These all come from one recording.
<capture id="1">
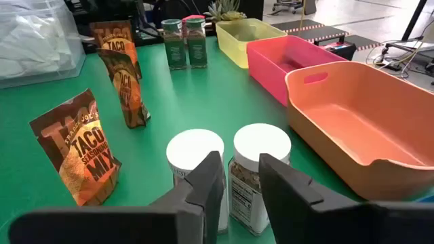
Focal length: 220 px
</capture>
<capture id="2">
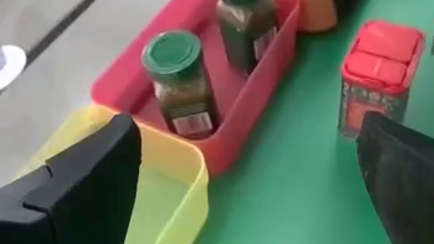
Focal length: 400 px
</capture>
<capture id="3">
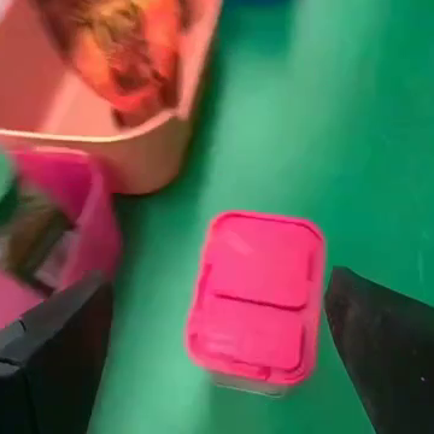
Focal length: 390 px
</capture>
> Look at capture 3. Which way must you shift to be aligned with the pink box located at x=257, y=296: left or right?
Right.
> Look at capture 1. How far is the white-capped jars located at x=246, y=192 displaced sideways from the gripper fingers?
Right 1.3 cm.
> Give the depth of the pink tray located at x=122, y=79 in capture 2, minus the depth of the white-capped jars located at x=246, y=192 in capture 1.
18.5 cm.
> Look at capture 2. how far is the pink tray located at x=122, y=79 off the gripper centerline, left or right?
Left 9.4 cm.
